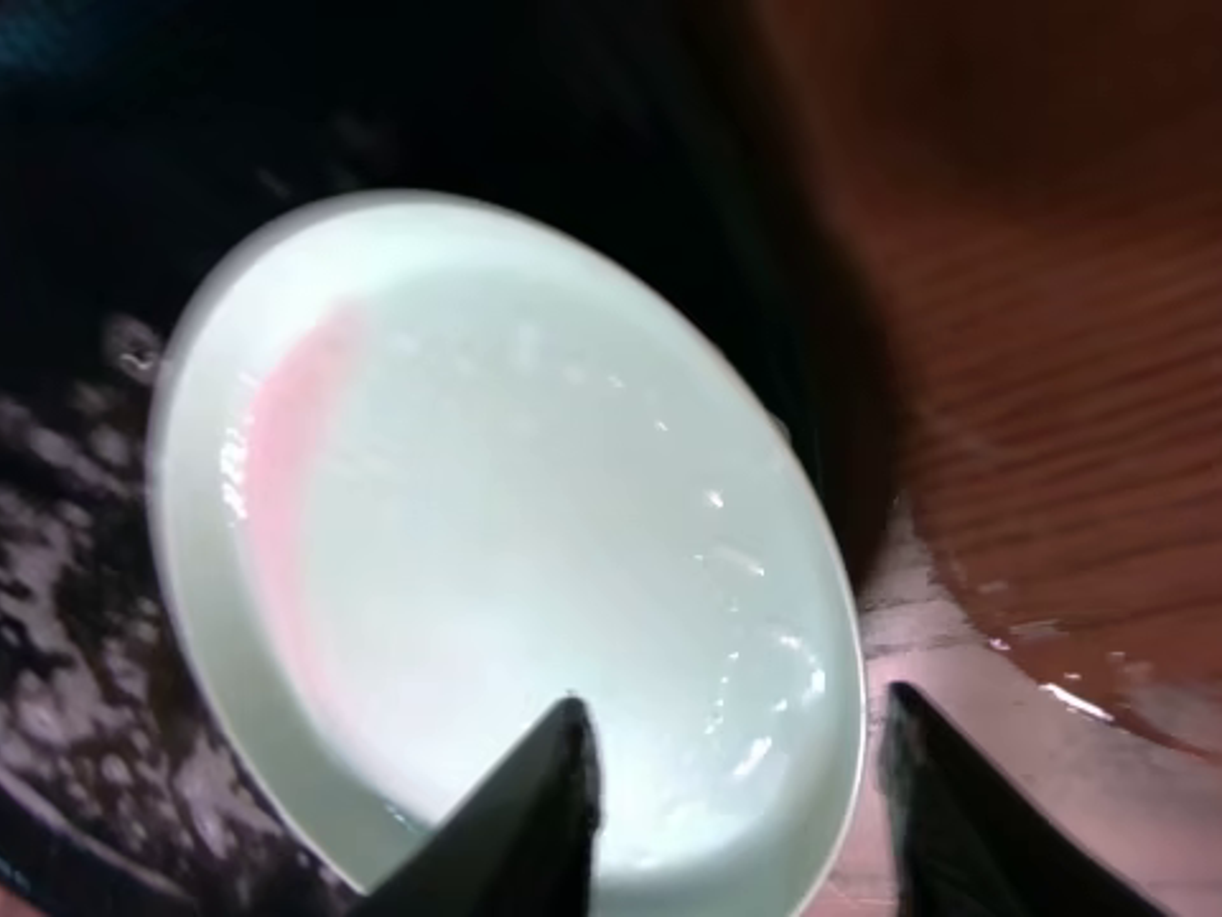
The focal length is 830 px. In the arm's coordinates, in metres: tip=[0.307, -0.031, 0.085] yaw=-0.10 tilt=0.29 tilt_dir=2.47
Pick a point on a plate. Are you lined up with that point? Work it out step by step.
Plate: pixel (487, 520)
Spot straight below the gripper: (812, 519)
Offset right in the image ≈ -0.078 m
Offset up in the image ≈ -0.009 m
Image right, in the arm's axes = (cos(yaw), sin(yaw)) = (cos(-0.10), sin(-0.10)) = (0.995, -0.100)
Image up, in the arm's axes = (-sin(yaw), cos(yaw)) = (0.100, 0.995)
Move = offset right × image right + offset up × image up = -0.078 × (0.995, -0.100) + (-0.009) × (0.100, 0.995) = (-0.079, -0.001) m
Target = tip + move = (0.307, -0.031) + (-0.079, -0.001) = (0.228, -0.032) m
Distance to move = √((-0.079)² + (-0.001)²) = 0.079 m
Lined up (within 0.02 m)? 0.079 ≥ 0.02, so no
